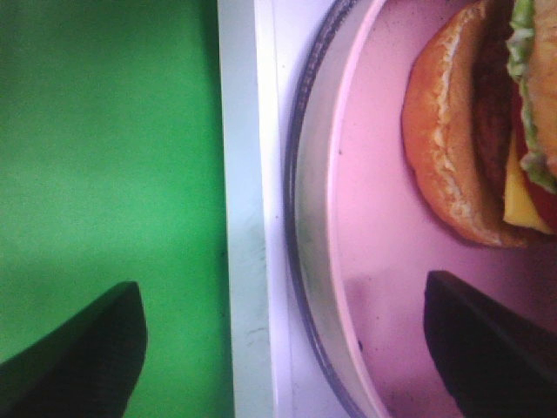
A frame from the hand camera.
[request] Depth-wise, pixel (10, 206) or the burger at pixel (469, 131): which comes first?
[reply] pixel (10, 206)
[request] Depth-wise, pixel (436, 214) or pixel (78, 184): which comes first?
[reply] pixel (78, 184)
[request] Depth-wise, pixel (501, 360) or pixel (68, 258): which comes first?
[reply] pixel (501, 360)
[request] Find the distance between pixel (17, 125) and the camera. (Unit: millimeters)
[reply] 143
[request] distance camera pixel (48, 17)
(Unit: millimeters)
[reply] 151
